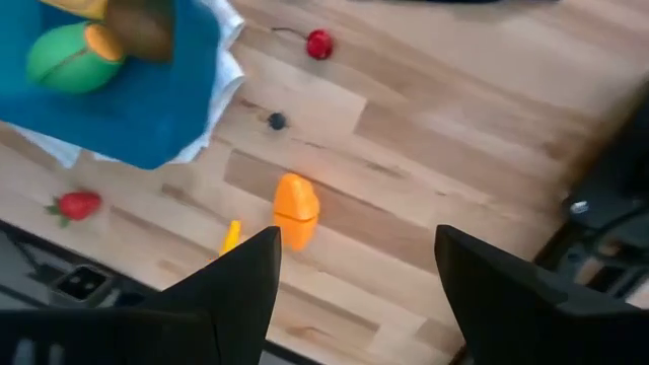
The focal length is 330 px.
The actual length of the green fruit at 75,59 is close to 7.6cm.
From the image, the width of the small red cherry at 318,40 is estimated at 2.1cm.
The green fruit at 75,59 and the small red cherry at 318,40 are 18.3cm apart.
The distance from the camera to the green fruit at 75,59 is 24.3cm.
